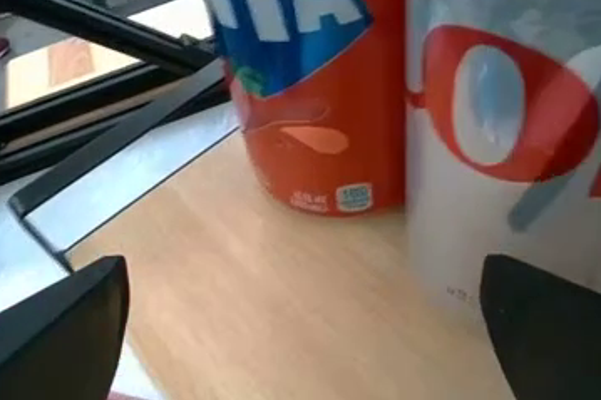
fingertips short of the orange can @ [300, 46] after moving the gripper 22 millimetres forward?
Yes.

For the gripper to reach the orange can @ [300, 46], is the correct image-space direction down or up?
up

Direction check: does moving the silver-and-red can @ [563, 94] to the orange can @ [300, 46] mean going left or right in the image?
left

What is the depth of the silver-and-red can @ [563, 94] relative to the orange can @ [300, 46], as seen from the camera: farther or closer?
closer

